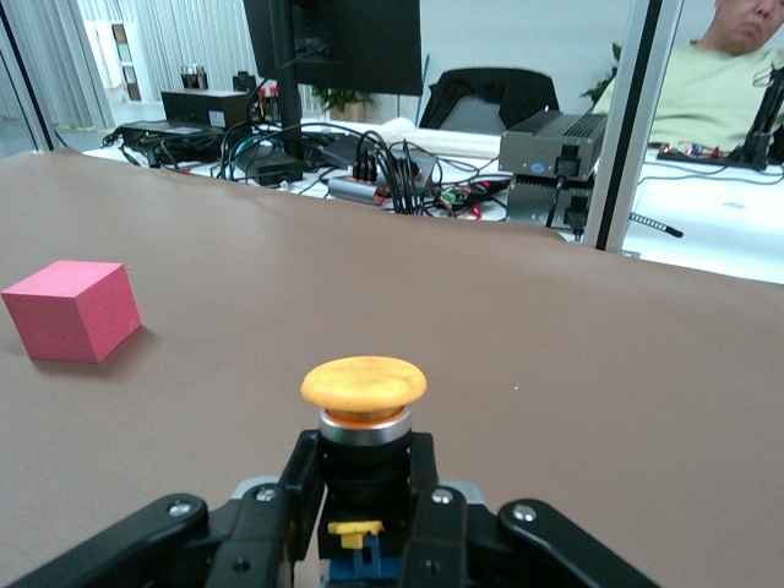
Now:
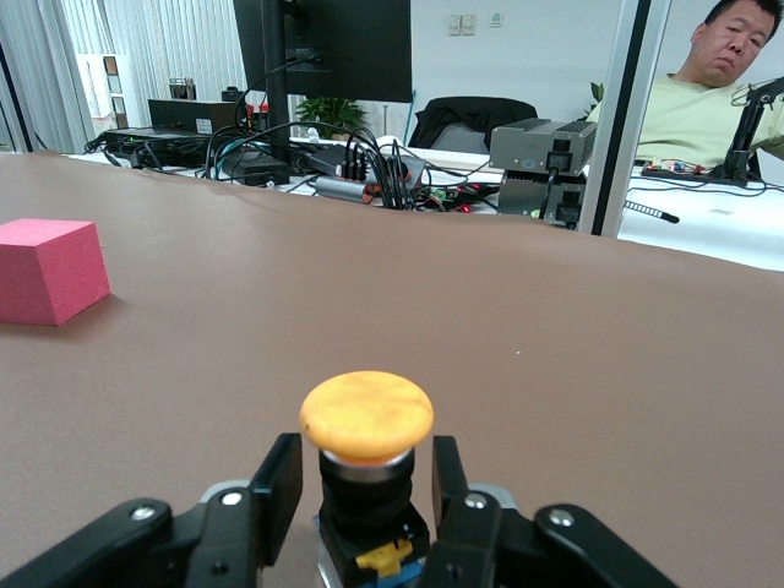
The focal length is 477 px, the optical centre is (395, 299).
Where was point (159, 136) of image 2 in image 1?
[174, 131]
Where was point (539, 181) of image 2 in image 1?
[548, 186]
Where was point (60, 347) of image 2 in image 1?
[102, 387]
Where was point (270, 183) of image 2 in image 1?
[283, 182]
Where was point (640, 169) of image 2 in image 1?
[655, 153]
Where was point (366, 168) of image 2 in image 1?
[377, 170]
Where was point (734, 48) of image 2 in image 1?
[761, 12]
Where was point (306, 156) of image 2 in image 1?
[318, 149]
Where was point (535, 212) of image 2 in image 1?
[543, 217]
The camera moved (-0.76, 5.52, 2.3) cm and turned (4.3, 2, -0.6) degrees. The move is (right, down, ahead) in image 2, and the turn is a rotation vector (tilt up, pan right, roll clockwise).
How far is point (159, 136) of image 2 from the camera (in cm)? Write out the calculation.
Same point in image 1: (174, 131)
Lens distortion: small
Corrected for the turn = (174, 131) rotated by (-4.3, -2, 0.6) degrees = (161, 165)
Disparity in y = 165 − 136 = 29 px
Pixels from centre = 165 − 299 = -134 px
Depth = (focal length × move down − pixels from centre × move ahead) / disparity = (477 × 5.52 − (-134) × 2.3) / 29 = (2633.04 − (-308.2)) / 29 = 2941.24 / 29 = 101.4 cm
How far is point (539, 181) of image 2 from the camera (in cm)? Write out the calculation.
Same point in image 1: (548, 186)
Lens distortion: small
Corrected for the turn = (548, 186) rotated by (-4.3, -2, 0.6) degrees = (529, 226)
Disparity in y = 226 − 181 = 45 px
Pixels from centre = 226 − 299 = -73 px
Depth = (focal length × move down − pixels from centre × move ahead) / disparity = (477 × 5.52 − (-73) × 2.3) / 45 = (2633.04 − (-167.9)) / 45 = 2800.94 / 45 = 62.2 cm
